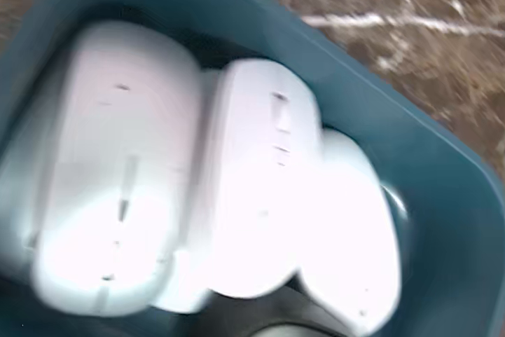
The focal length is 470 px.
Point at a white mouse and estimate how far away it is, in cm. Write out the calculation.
Pixel: (119, 167)
Opposite edges: (49, 159), (188, 183)
Span in pixels = √((188 − 49)² + (183 − 159)²) = 141 px
True span ≈ 5.0 cm
Depth = focal length × true span ÷ span in pixels = 470 × 5.0 ÷ 141 = 16.7 cm
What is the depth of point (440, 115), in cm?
30.3
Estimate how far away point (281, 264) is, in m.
0.193
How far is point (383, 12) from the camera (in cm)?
28.5
